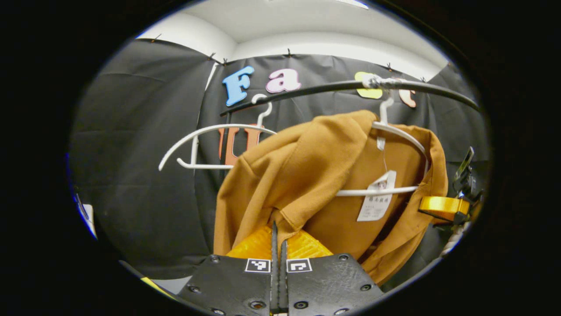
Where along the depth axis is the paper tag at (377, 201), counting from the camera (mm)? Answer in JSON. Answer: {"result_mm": 137}
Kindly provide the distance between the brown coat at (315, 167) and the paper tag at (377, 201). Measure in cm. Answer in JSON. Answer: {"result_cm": 10}
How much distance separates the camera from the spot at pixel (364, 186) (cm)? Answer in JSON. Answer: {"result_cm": 14}
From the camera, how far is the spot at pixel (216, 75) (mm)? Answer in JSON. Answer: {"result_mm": 745}
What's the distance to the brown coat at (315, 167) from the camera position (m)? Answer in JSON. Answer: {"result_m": 0.11}
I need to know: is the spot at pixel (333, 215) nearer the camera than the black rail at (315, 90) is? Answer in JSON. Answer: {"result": true}
